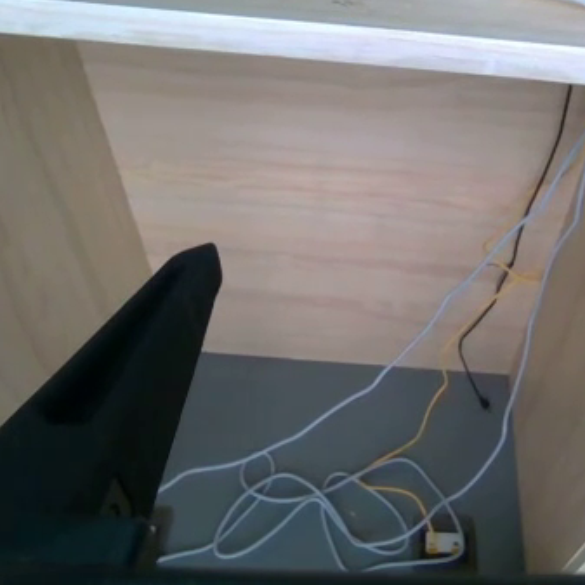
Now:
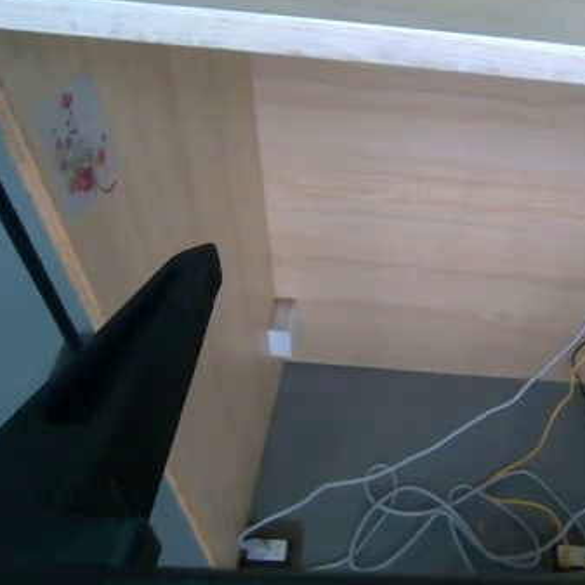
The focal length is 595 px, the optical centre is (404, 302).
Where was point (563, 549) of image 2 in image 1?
[430, 536]
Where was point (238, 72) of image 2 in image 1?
[53, 56]
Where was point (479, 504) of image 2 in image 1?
[354, 491]
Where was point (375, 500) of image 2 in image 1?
[248, 487]
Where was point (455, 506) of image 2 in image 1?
[328, 493]
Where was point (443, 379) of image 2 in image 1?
[336, 368]
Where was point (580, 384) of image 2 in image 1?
[466, 373]
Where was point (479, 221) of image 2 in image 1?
[337, 207]
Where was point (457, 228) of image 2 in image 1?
[316, 214]
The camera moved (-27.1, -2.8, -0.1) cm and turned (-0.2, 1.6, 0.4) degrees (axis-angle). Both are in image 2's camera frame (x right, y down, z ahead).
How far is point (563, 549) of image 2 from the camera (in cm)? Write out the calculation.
In image 1: (430, 536)
Lens distortion: small
With the camera's turn undone = (430, 536) rotated by (0.2, -1.6, -0.4) degrees = (415, 533)
Shift in x = 415 - 563 = -148 px
Pixels from centre = 415 - 404 = 11 px
Depth = (focal length * move right - pixels from centre * move ahead) / shift = (595 * (-27.1) - 11 * (-0.1)) / (-148) = (-16124.5 - (-1.1)) / (-148) = -16123.4 / (-148) = 108.9 cm
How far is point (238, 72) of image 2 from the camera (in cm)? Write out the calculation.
In image 1: (53, 56)
Lens distortion: small
With the camera's turn undone = (53, 56) rotated by (0.2, -1.6, -0.4) degrees = (28, 52)
Shift in x = 28 - 238 = -210 px
Pixels from centre = 28 - 404 = -376 px
Depth = (focal length * move right - pixels from centre * move ahead) / shift = (595 * (-27.1) - (-376) * (-0.1)) / (-210) = (-16124.5 - 37.6) / (-210) = -16162.1 / (-210) = 77.0 cm
